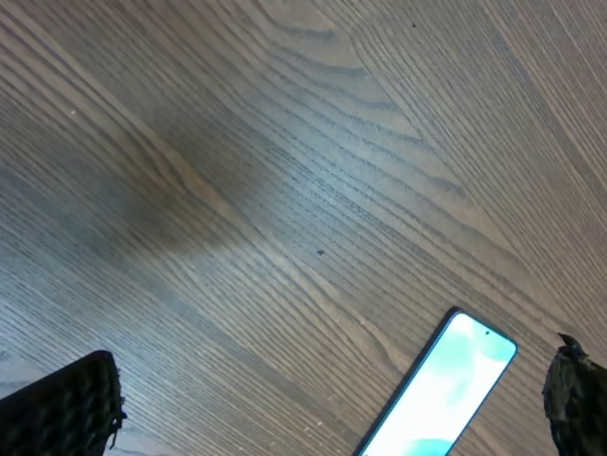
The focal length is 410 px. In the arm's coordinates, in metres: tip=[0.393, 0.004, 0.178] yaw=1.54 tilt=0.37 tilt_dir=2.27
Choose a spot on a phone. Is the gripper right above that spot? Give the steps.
Phone: pixel (440, 393)
Going straight down, the gripper lands at: (241, 221)
Gap right in the image ≈ 0.157 m
Gap up in the image ≈ -0.150 m
Image right, in the arm's axes = (cos(yaw), sin(yaw)) = (cos(1.54), sin(1.54)) = (0.031, 1.000)
Image up, in the arm's axes = (-sin(yaw), cos(yaw)) = (-1.000, 0.031)
Move = gap right × image right + gap up × image up = 0.157 × (0.031, 1.000) + (-0.150) × (-1.000, 0.031) = (0.155, 0.152) m
Goal = tip + move = (0.393, 0.004) + (0.155, 0.152) = (0.548, 0.156) m
Length of the move = √(0.155² + 0.152²) = 0.217 m
Lined up (within 0.02 m)? 0.217 ≥ 0.02, so no
